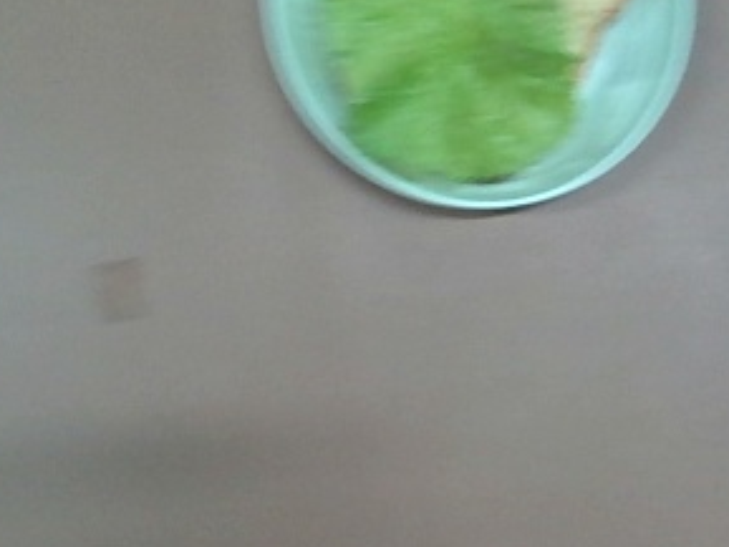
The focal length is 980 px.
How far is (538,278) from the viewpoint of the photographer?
0.49 metres

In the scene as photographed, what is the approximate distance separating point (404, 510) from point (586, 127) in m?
0.21

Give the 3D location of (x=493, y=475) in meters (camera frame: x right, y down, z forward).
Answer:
(0.065, 0.102, 0.488)

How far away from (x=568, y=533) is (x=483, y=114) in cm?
21.3

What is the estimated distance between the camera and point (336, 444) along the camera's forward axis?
49.5 centimetres

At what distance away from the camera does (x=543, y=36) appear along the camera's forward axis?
1.485 feet

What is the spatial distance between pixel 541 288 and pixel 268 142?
0.497 feet

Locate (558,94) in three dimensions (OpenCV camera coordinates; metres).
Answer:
(0.090, -0.083, 0.456)

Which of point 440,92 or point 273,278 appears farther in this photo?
point 273,278

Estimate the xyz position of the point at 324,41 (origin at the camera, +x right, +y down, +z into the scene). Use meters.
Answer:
(-0.017, -0.109, 0.487)

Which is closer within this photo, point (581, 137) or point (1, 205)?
point (581, 137)

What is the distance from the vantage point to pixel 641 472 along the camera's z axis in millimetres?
482

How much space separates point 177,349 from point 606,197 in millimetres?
226

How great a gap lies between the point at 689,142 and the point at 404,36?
151mm

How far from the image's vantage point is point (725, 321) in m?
0.48

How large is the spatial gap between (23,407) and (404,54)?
252 mm

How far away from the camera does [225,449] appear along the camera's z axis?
19.68 inches

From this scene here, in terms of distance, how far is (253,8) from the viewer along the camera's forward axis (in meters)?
0.50

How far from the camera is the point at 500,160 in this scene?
464 millimetres

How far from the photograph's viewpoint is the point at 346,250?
498 millimetres
